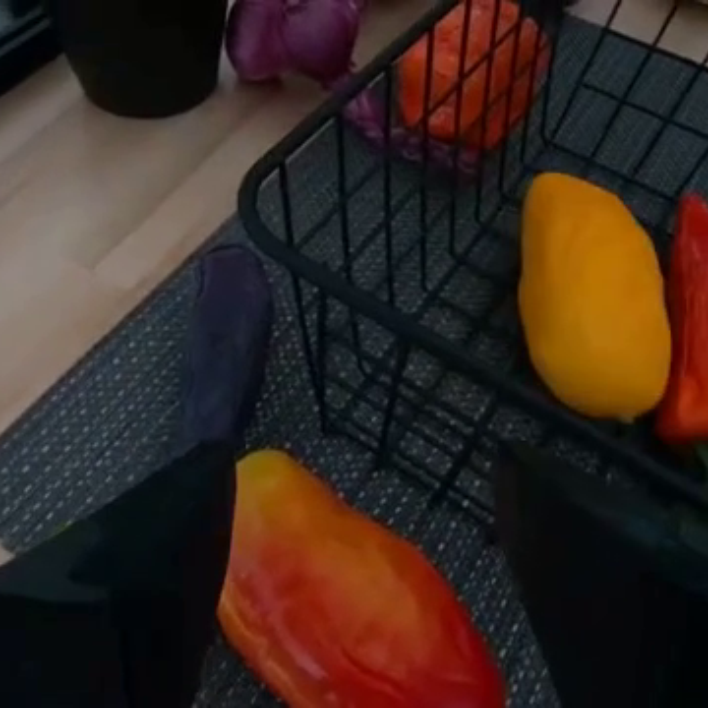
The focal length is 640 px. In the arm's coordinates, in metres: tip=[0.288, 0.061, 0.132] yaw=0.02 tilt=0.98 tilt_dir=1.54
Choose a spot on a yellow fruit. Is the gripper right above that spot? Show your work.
Yellow fruit: at (590, 284)
Going straight down, the gripper lands at: (329, 603)
Offset right in the image ≈ 0.097 m
Offset up in the image ≈ 0.112 m
Image right, in the arm's axes = (cos(yaw), sin(yaw)) = (cos(0.02), sin(0.02)) = (1.000, 0.020)
Image up, in the arm's axes = (-sin(yaw), cos(yaw)) = (-0.020, 1.000)
Move = offset right · image right + offset up · image up = 0.097 · (1.000, 0.020) + 0.112 · (-0.020, 1.000) = (0.095, 0.114) m
Target = tip + move = (0.288, 0.061) + (0.095, 0.114) = (0.383, 0.175) m
Length of the move = √(0.095² + 0.114²) = 0.148 m
Lined up (within 0.02 m)? 0.148 ≥ 0.02, so no
